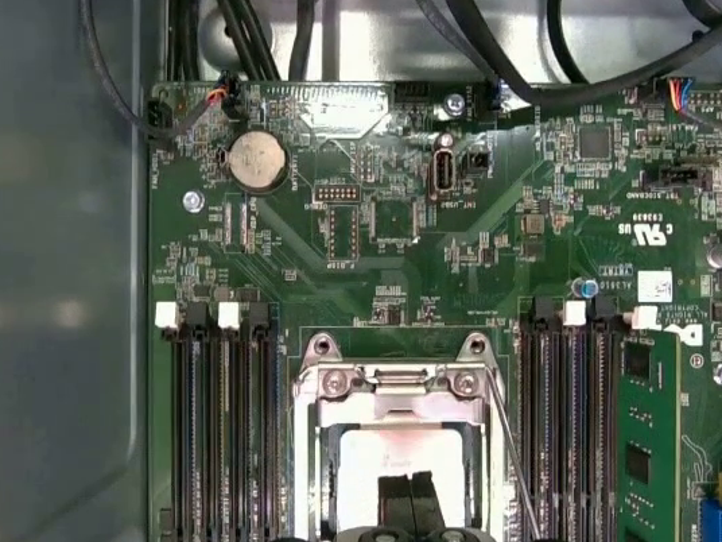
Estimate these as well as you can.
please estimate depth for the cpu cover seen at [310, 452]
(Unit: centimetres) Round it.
19 centimetres.
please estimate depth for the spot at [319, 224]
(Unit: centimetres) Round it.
19 centimetres.
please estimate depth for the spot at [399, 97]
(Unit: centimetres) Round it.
19 centimetres.
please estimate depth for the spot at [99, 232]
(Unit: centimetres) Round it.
17 centimetres.
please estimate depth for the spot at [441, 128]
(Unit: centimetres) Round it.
20 centimetres.
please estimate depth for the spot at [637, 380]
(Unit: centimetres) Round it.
17 centimetres.
